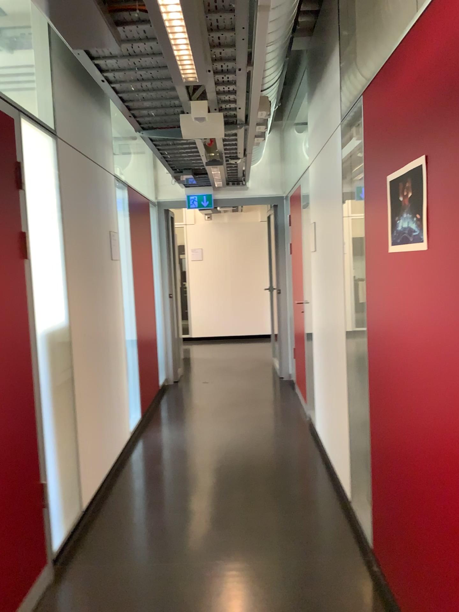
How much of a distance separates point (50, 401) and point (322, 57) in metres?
2.56

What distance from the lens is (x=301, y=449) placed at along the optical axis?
3855 mm

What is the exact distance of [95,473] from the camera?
3176mm

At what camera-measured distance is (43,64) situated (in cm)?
267

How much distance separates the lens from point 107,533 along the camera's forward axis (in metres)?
2.77

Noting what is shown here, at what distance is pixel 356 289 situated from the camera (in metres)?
2.62

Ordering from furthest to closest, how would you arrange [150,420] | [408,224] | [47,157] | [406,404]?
[150,420]
[47,157]
[406,404]
[408,224]

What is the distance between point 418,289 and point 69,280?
1.92 metres

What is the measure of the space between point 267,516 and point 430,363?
1743 mm

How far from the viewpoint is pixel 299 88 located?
3416 millimetres

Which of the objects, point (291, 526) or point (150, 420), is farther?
point (150, 420)

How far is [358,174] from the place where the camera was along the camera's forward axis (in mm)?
2404

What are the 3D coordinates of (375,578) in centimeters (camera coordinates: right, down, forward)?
(64, 121, 226)

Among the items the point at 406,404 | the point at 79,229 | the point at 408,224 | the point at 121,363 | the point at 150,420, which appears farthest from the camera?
the point at 150,420

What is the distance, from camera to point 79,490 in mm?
2875

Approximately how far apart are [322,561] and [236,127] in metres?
2.60

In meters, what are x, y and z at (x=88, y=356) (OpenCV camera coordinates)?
(-0.86, 0.32, 3.11)

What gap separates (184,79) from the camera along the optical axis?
7.23 feet

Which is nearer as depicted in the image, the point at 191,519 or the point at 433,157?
the point at 433,157

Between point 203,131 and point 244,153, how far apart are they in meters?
1.59

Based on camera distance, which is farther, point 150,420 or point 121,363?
point 150,420

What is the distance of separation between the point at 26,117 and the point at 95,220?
3.56 ft

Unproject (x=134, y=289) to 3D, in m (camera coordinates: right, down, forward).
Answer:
(-0.86, -0.13, 4.54)
